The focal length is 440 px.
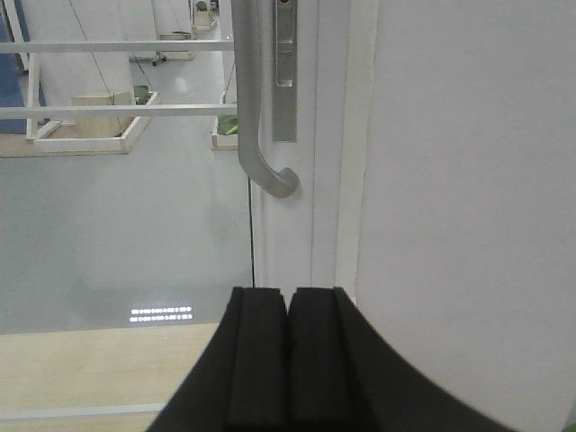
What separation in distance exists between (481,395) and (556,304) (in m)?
0.201

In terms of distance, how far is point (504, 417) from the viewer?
0.773 m

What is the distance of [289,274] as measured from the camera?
0.589m

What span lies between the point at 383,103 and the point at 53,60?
1.153 feet

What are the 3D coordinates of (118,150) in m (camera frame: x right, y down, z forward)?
(-0.191, -0.057, 0.509)

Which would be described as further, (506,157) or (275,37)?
(506,157)

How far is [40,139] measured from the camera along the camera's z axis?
1.643ft

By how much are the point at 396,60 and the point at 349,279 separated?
0.288 meters

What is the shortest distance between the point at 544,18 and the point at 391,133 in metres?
0.194

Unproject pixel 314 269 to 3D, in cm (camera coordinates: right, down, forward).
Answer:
(3.6, 9.0, 58.7)

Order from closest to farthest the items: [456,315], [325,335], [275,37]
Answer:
1. [325,335]
2. [275,37]
3. [456,315]

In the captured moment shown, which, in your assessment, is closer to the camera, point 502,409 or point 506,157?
point 506,157

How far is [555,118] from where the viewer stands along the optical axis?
20.89 inches

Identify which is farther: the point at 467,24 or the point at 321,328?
the point at 467,24

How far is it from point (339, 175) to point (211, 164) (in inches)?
6.05

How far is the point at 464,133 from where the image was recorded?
530mm

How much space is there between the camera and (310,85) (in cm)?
47.1

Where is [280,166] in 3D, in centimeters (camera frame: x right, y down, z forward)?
(-0.7, -4.0, 50.9)

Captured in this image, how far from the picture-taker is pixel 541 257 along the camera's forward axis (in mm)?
626

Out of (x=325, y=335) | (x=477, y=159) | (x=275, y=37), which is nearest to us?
(x=325, y=335)

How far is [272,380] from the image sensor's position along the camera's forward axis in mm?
81

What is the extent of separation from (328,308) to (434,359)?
0.670 meters

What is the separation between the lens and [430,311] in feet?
2.146
